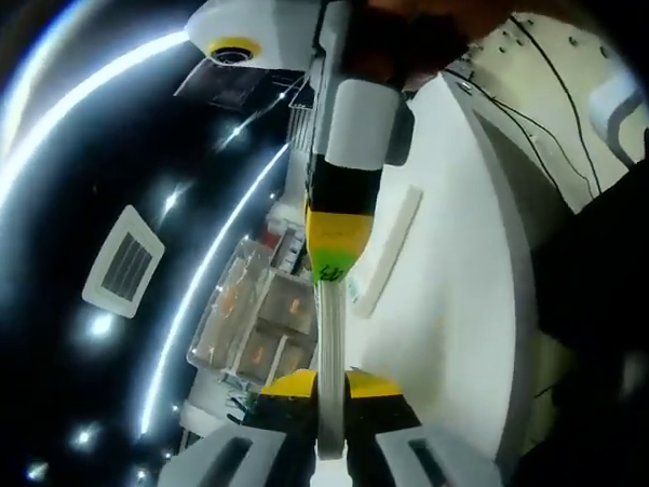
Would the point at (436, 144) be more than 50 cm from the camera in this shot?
No
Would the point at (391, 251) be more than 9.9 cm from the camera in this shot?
Yes
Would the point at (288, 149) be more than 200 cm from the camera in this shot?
Yes
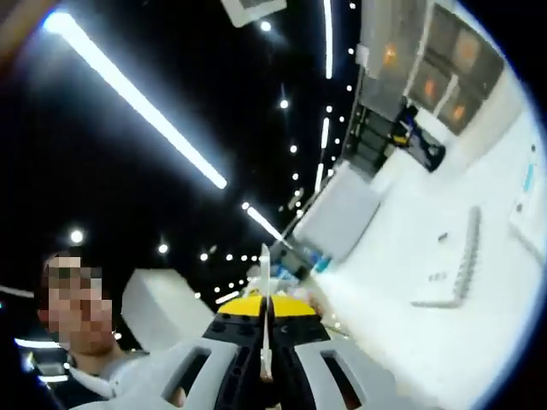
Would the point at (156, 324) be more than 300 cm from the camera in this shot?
No
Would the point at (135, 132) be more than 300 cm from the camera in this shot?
No
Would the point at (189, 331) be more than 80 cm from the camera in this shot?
Yes
